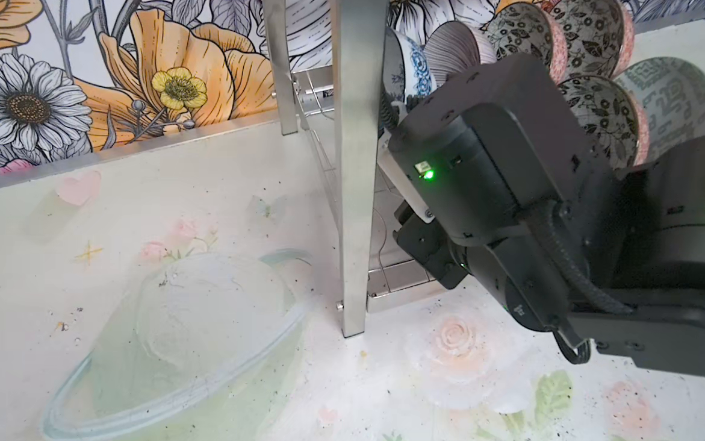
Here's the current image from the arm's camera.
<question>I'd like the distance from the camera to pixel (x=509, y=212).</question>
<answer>0.18 metres</answer>
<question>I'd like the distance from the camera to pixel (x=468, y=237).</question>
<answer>0.19 metres</answer>
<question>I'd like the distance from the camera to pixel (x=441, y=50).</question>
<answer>0.47 metres</answer>
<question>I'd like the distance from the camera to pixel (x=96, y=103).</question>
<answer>0.49 metres</answer>
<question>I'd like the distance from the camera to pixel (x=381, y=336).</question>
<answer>0.38 metres</answer>
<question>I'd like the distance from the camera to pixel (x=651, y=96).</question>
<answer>0.41 metres</answer>
